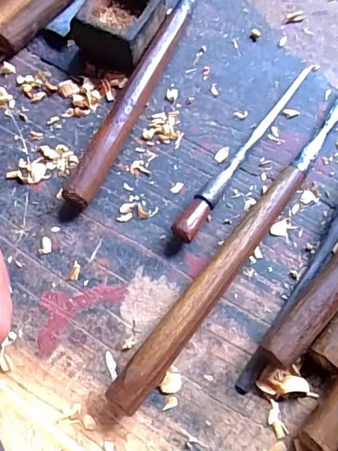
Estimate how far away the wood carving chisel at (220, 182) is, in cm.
26.6
